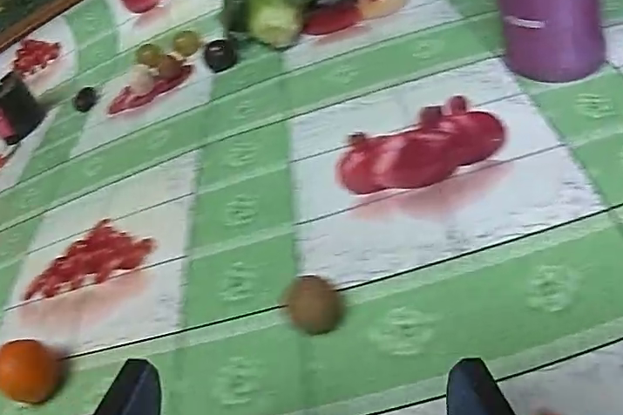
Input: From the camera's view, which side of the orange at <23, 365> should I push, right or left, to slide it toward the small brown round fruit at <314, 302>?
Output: left
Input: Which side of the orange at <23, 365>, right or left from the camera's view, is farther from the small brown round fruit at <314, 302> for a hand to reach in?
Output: left
